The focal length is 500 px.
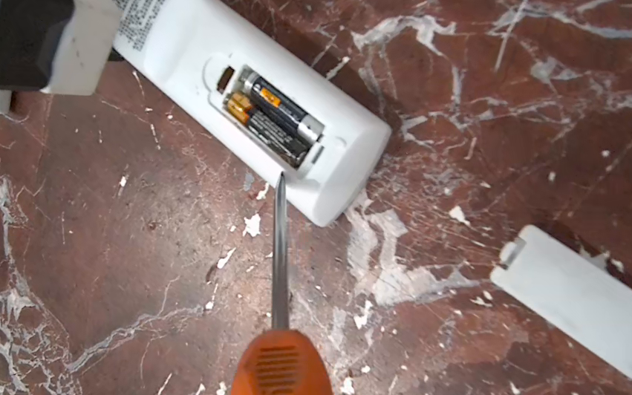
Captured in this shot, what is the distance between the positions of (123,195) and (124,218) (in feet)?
0.039

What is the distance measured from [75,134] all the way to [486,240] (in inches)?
8.91

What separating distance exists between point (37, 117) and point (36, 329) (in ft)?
0.400

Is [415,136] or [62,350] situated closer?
[415,136]

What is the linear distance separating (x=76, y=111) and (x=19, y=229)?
83 millimetres

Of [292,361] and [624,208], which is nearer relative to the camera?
[292,361]

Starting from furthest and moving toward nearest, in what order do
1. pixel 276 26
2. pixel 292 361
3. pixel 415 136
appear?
1. pixel 276 26
2. pixel 415 136
3. pixel 292 361

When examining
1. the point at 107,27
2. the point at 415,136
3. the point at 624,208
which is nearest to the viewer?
the point at 107,27

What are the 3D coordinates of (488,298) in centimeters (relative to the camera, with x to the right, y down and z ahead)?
(6.8, 3.8, 20.7)

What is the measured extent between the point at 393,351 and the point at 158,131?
15.6cm

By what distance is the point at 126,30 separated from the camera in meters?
0.244

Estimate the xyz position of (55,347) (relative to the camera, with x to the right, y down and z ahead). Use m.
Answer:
(-0.159, 0.085, 0.292)

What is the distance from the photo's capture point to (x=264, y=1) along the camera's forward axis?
23.8 centimetres

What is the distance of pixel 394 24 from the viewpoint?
0.217m

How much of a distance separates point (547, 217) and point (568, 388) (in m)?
0.062

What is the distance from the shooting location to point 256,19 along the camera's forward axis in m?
0.239

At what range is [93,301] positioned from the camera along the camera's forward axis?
28.0 cm

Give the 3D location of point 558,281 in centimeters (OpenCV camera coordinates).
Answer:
(8.8, 2.9, 19.1)

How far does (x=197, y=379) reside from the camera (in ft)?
0.843

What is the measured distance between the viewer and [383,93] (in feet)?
0.719

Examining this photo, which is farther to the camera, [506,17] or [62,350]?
[62,350]

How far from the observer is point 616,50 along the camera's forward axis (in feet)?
0.624

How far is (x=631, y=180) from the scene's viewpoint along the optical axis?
0.190 meters
